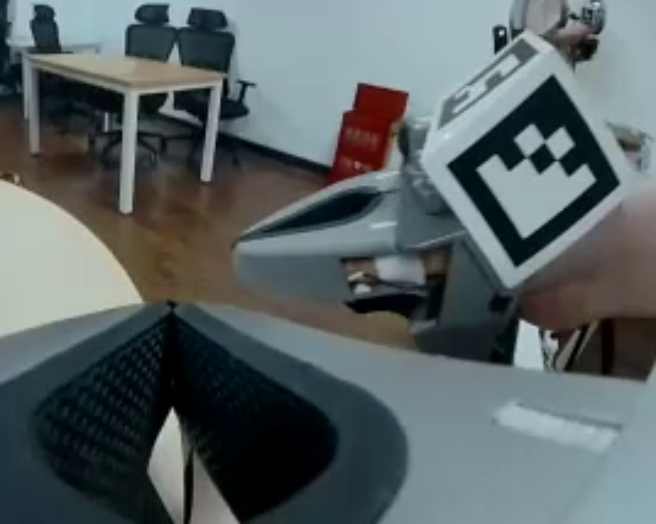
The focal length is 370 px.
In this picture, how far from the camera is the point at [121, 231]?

Approx. 171 cm.

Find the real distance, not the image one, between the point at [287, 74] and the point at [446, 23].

Approx. 123 cm.

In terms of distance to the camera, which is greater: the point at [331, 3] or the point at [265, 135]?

The point at [265, 135].

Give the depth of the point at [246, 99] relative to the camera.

Approx. 288 cm.

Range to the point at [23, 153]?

Approx. 196 cm.

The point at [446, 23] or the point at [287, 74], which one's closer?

The point at [446, 23].

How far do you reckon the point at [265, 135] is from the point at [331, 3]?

Approx. 120 cm.

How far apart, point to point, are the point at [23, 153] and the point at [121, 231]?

Approx. 127 cm.

